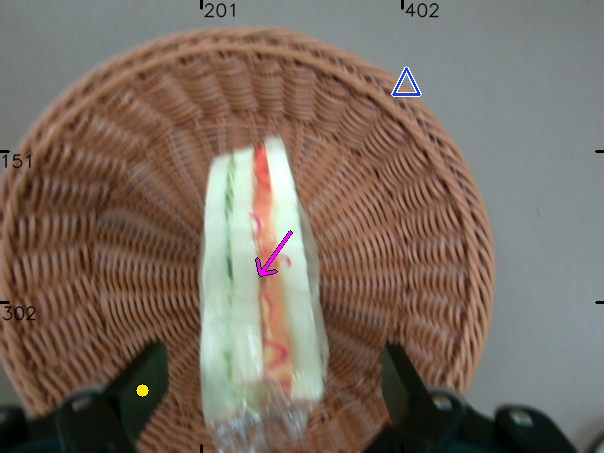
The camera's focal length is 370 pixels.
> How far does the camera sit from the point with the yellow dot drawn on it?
12.6 centimeters.
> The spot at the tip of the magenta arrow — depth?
16.1 centimeters.
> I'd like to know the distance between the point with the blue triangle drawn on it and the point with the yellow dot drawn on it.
24.3 centimeters.
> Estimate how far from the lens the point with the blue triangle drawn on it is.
25.7 centimeters.
